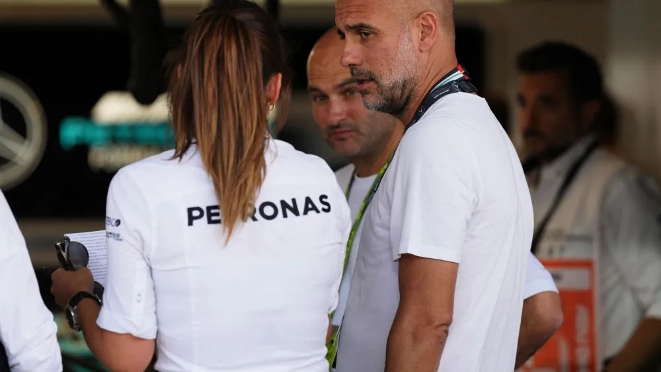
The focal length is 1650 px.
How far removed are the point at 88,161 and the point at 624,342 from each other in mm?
6473

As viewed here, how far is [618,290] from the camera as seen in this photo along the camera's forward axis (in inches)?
281

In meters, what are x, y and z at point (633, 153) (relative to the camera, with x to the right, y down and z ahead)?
(1.69, -0.18, 9.23)

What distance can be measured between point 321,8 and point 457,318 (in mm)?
9218

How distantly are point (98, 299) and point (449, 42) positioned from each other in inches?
35.6

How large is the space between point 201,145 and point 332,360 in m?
0.78

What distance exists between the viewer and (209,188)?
3156mm

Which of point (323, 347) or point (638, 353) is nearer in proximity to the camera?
point (323, 347)

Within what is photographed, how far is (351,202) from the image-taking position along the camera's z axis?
507cm

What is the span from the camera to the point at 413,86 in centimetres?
344

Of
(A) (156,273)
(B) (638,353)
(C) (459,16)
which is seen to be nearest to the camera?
(A) (156,273)

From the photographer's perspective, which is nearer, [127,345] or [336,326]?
[127,345]

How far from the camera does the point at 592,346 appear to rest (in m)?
6.89

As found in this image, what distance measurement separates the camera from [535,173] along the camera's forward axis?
7.85 m

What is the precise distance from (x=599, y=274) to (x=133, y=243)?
14.1 feet

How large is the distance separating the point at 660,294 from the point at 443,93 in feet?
12.4

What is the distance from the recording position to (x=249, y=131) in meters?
3.21

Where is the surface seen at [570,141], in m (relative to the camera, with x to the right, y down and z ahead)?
(1.08, -0.20, 7.45)

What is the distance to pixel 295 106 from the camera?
12.3m

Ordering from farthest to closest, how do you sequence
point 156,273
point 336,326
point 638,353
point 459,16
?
point 459,16 → point 638,353 → point 336,326 → point 156,273

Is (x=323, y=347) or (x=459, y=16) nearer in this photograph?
(x=323, y=347)

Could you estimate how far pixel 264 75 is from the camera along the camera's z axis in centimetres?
338

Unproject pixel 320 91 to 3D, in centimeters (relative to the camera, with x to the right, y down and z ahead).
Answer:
(-3, -31, 534)
